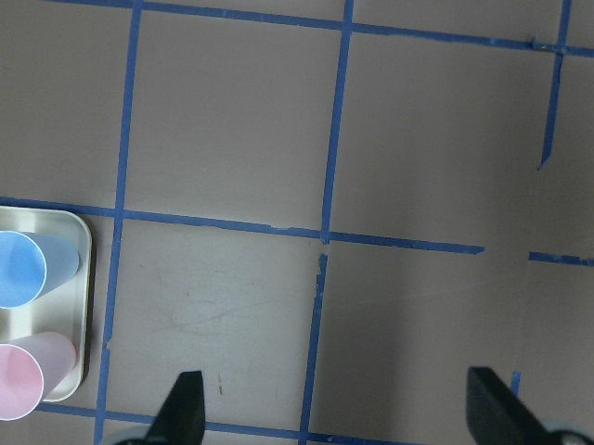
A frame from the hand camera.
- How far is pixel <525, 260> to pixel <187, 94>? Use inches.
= 17.1
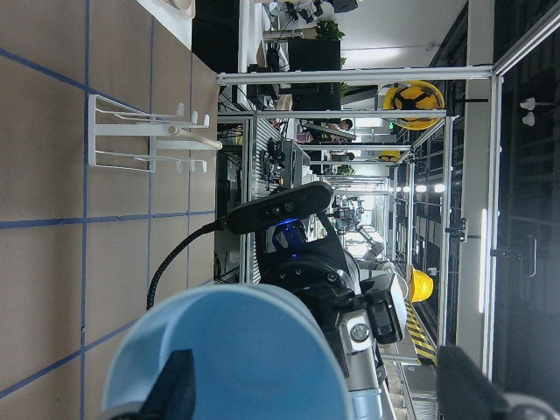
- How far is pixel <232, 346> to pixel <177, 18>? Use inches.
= 49.5
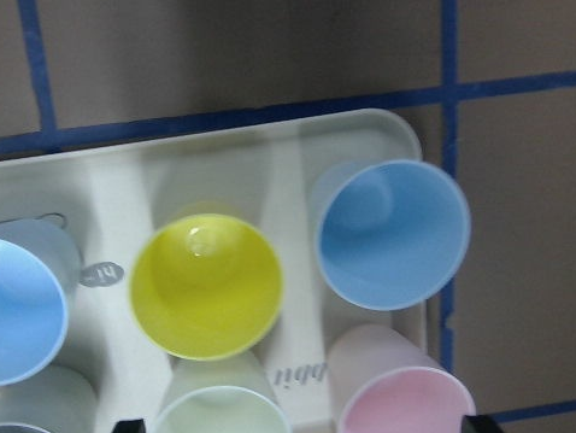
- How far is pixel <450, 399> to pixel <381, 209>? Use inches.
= 4.5
